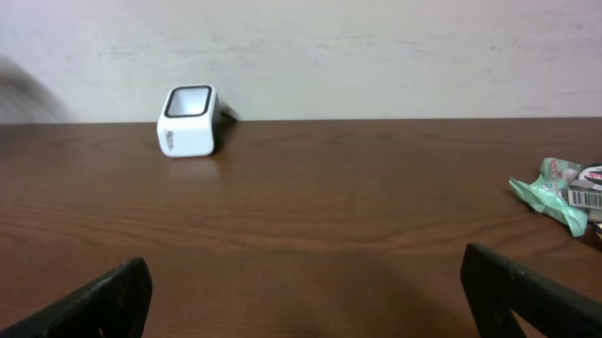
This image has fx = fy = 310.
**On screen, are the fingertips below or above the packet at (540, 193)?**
below

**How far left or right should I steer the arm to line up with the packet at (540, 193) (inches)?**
right 10.6

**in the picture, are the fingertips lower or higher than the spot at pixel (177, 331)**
higher

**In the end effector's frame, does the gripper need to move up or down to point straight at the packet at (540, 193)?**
down

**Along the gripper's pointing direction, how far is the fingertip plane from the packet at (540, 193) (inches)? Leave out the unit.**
8.8

